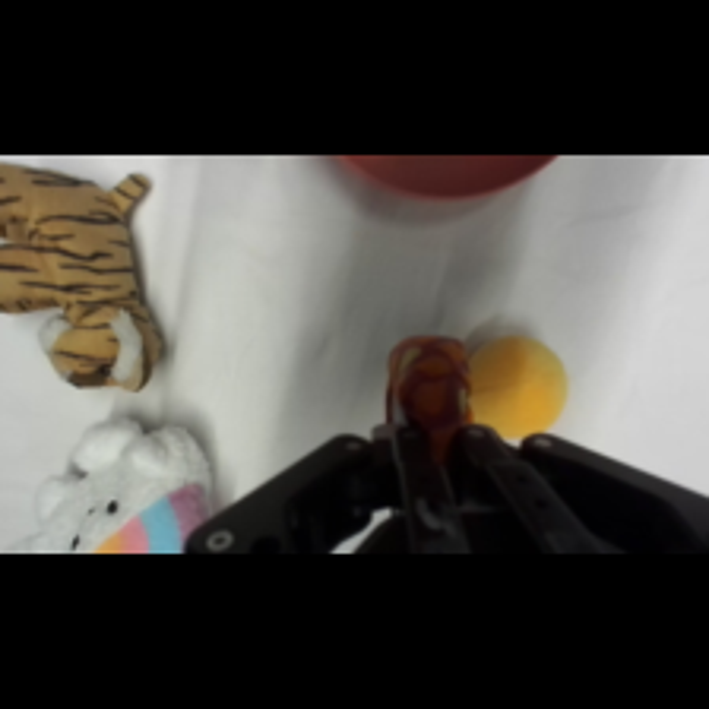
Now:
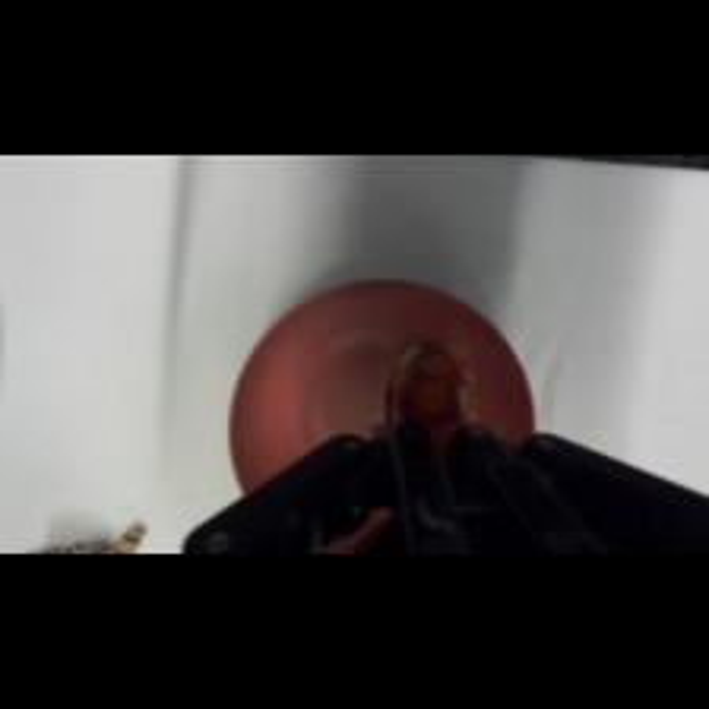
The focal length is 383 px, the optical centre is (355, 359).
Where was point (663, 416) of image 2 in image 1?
out of view
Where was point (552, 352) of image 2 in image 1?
out of view
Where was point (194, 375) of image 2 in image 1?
out of view
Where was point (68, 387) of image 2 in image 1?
out of view
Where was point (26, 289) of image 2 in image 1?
out of view
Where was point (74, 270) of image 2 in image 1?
out of view
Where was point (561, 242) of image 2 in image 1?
out of view
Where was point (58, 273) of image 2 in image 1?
out of view
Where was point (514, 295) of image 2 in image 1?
out of view
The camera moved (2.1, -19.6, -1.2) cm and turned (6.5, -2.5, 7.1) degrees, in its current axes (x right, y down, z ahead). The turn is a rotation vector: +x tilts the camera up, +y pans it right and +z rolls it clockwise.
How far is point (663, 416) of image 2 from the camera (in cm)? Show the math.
Same point in image 1: out of view, so can't triangulate
Depth by eye ≈ 28.3 cm
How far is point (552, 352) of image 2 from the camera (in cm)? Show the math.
Same point in image 1: out of view, so can't triangulate
Depth by eye ≈ 27.7 cm
